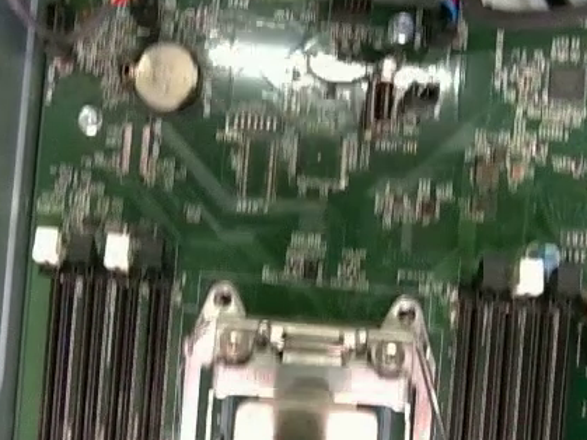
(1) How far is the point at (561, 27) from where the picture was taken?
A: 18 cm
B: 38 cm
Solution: A
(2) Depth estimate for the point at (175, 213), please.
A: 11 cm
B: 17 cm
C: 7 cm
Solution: B
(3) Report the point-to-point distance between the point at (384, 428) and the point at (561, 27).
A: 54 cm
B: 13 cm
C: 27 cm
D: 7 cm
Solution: B
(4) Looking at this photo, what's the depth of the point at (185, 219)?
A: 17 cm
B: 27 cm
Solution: A
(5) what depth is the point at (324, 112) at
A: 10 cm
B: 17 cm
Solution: B
